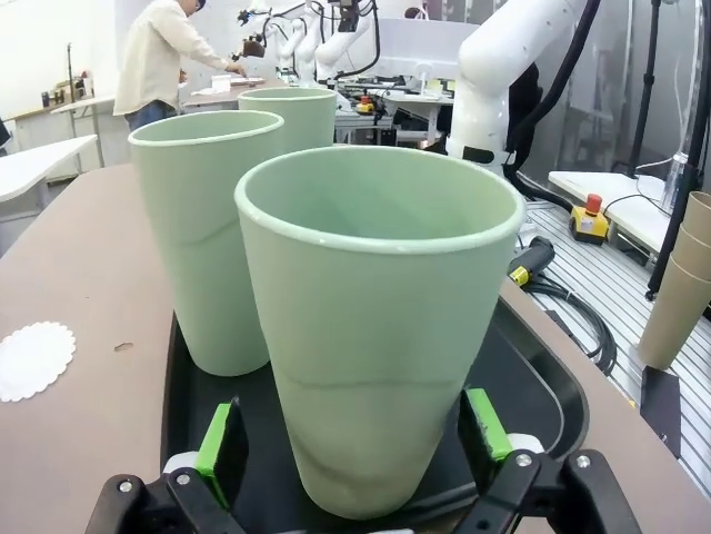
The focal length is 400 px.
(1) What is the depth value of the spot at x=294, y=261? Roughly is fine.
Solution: 0.09 metres
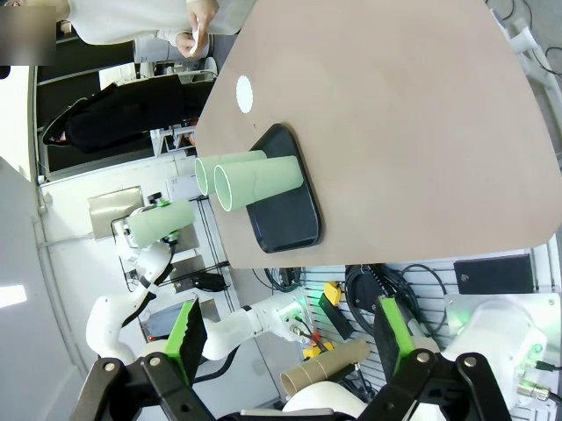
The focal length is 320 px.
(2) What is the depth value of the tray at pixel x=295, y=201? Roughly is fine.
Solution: 0.67 metres
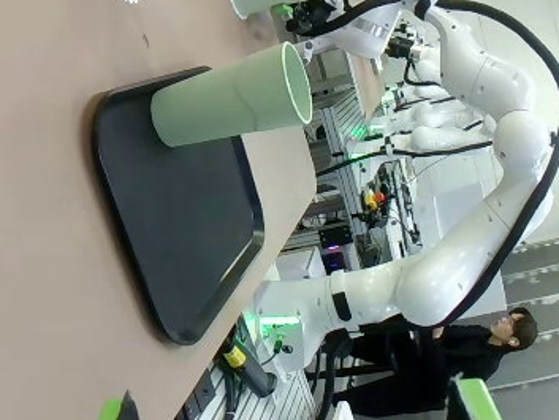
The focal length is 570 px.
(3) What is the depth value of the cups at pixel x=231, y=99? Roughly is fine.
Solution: 0.56 metres
